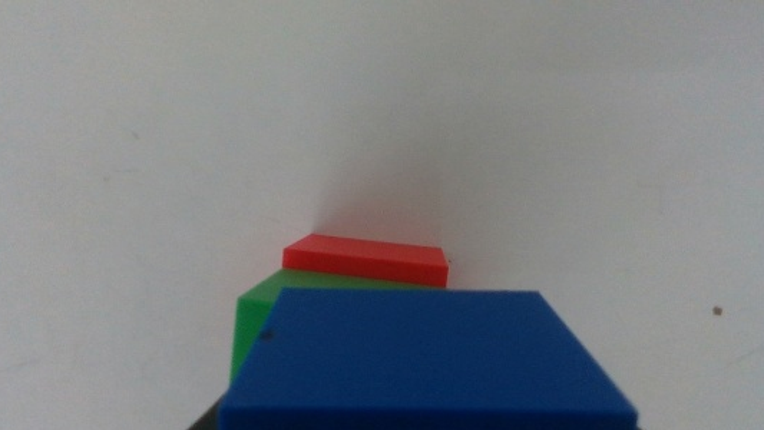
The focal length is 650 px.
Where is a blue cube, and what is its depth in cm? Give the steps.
Position in the image: (423, 402)
Edge pixels: (222, 402), (628, 402)
Size in pixels = 628 - 222 = 406 px
Physical size ≈ 5.6 cm
Distance = focal length * physical size / size in pixels = 650 * 5.6 / 406 = 9.0 cm
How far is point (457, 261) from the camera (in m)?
0.240
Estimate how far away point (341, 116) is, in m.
0.240
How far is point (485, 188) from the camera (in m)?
0.238
